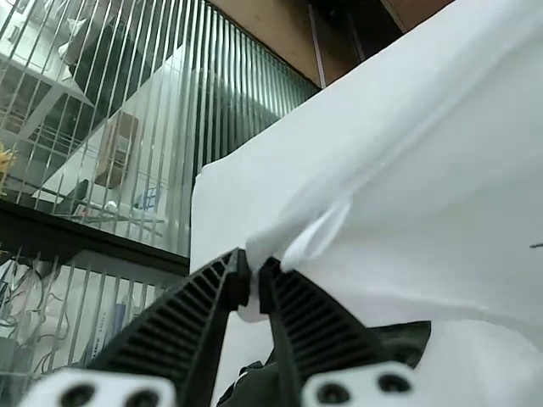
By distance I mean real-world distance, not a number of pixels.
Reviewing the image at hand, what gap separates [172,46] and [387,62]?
0.89m

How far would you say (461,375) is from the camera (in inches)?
12.78

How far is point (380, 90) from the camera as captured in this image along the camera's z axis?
1.664ft

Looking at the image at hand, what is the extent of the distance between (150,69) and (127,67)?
7.6cm

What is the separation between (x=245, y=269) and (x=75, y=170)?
778 mm

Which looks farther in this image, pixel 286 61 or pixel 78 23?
pixel 286 61

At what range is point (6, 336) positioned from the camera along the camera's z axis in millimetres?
555

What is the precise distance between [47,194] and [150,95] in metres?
0.43

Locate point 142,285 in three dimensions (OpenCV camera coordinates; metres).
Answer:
(-0.243, 0.154, 0.729)

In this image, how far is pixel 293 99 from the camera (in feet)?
5.28

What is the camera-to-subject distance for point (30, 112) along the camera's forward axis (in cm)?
77.1

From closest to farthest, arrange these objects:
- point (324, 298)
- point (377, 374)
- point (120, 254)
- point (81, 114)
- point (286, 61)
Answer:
point (377, 374)
point (324, 298)
point (120, 254)
point (81, 114)
point (286, 61)

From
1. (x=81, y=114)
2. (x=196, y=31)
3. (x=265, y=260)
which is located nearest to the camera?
(x=265, y=260)

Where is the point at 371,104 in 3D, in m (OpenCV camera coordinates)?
(0.133, -0.132, 0.509)

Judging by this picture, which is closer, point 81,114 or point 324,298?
point 324,298

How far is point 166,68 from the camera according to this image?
1.14 m

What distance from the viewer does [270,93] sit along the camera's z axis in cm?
151.0

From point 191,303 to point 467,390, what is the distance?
0.31 meters

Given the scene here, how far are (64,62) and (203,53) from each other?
0.53 m

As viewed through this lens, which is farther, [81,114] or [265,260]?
[81,114]

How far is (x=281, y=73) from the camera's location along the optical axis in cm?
164.4

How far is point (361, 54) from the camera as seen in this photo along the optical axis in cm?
209.3

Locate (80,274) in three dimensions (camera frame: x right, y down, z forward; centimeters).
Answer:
(-32.6, 12.0, 65.8)
